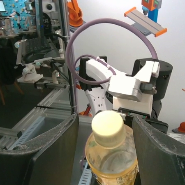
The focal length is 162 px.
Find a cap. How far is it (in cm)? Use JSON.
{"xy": [107, 128], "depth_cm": 13.9}
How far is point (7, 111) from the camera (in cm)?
241.2
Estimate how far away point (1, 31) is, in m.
3.452
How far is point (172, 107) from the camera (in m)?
0.841
